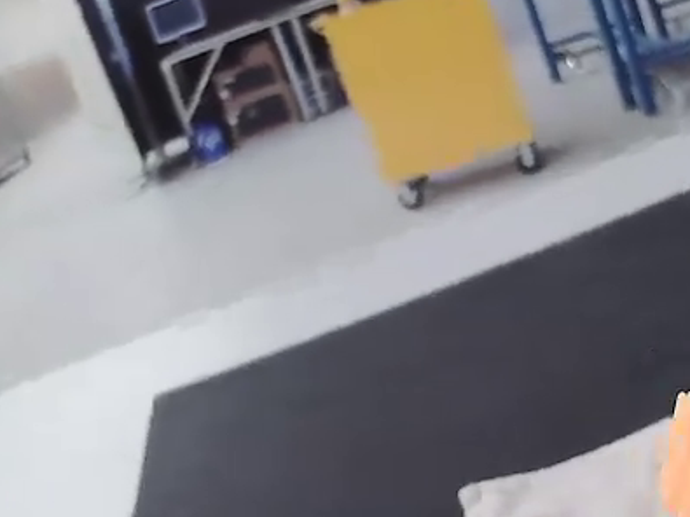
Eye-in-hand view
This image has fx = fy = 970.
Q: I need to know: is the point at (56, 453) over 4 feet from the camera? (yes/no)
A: No.
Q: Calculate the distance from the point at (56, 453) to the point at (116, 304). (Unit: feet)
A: The distance is about 10 feet.
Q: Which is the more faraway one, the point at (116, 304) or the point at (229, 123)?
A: Farther: the point at (229, 123)
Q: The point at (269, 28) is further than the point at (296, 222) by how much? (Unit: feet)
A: About 8 feet.
